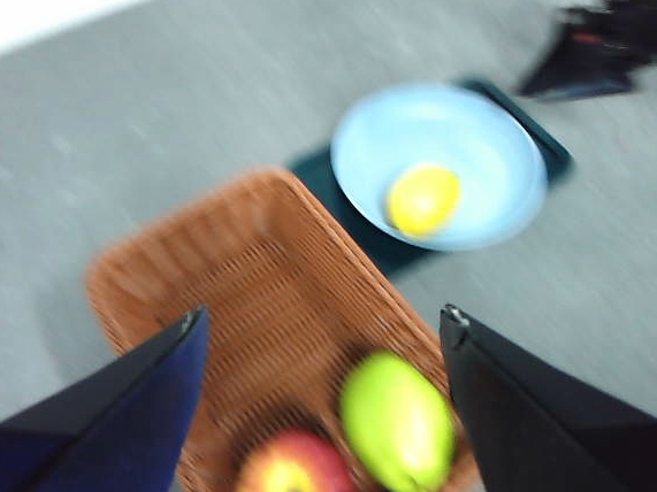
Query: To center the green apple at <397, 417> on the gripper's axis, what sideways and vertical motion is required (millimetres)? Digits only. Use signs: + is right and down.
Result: +46, +164
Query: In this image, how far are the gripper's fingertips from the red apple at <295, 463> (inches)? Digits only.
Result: 9.0
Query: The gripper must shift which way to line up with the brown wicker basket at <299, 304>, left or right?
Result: left
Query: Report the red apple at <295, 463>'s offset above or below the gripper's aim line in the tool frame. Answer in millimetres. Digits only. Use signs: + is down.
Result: +183
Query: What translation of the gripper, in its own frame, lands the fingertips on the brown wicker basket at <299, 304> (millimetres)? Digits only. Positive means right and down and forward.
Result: -22, +159, +287
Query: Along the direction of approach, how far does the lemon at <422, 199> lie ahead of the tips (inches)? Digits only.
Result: 13.2
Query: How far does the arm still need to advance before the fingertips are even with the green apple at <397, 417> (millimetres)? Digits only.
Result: 152
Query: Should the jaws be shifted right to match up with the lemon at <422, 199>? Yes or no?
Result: yes
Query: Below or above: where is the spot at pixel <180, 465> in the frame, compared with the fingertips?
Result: below
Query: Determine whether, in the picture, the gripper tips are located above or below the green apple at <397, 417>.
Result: above
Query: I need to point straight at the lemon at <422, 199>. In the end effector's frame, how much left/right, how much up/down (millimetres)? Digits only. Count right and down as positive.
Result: +89, +78
